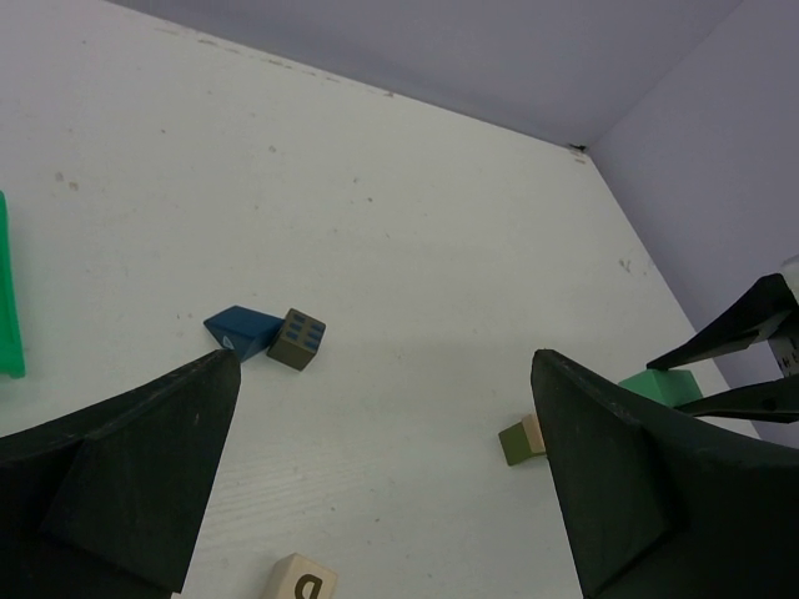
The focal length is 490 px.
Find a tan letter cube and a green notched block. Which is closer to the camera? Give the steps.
Tan letter cube: pixel (295, 579), depth ≈ 26.3 cm
Green notched block: pixel (669, 387), depth ≈ 33.4 cm
Compare the depths: 26.3 < 33.4
Closer: tan letter cube
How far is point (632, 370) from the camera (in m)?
0.605
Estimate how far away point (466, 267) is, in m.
0.537
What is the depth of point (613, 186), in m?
0.892
